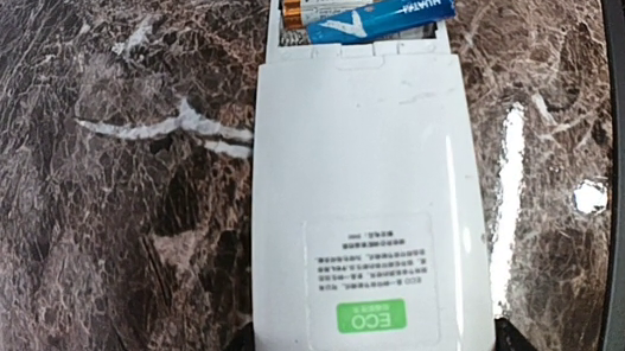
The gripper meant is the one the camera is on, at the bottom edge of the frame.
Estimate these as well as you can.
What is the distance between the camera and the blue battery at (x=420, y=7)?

10.7cm.

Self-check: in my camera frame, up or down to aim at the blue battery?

Up.

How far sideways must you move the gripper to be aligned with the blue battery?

1.1cm to the right.

